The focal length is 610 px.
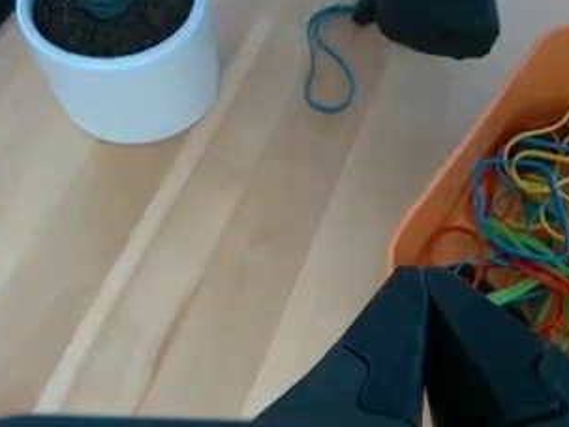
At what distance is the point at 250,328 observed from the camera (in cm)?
32.4

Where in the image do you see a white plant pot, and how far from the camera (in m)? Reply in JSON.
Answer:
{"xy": [117, 68], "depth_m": 0.307}

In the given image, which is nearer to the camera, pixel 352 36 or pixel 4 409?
pixel 4 409

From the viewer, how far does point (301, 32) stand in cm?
40.9

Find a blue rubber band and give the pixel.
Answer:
(329, 55)

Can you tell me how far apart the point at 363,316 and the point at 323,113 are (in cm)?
30.9

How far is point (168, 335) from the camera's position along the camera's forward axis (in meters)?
0.32

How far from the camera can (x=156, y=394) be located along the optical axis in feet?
1.02

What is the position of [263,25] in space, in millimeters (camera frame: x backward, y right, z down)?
(-412, -13, -128)

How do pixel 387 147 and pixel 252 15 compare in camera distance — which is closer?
pixel 387 147

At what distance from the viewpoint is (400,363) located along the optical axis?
0.227 ft

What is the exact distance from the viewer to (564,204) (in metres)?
0.33

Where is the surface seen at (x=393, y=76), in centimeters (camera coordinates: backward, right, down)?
(-39.5, 7.3, -9.1)

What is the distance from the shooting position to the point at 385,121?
1.249 ft

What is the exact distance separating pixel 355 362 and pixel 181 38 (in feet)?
0.90

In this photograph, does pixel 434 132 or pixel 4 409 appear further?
pixel 434 132

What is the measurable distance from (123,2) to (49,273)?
0.15 m

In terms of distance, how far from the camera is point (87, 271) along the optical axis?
0.34 meters
